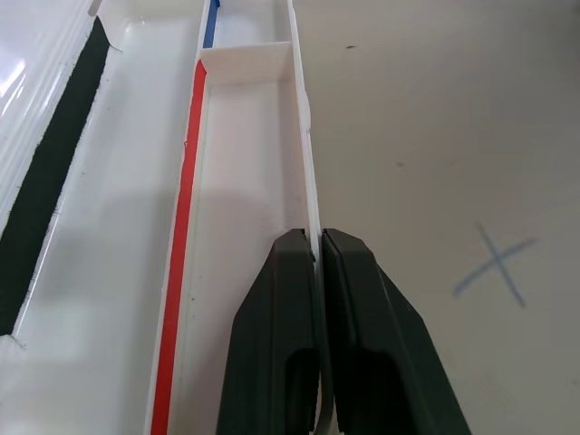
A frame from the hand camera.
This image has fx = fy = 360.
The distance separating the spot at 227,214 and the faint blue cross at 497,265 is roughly 8 cm.
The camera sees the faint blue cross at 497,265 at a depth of 10 cm.
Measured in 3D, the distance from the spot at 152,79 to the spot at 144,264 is 8 cm.
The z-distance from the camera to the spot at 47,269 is 11 cm.
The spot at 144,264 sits 11 cm from the camera.
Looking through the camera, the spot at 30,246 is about 10 cm away.
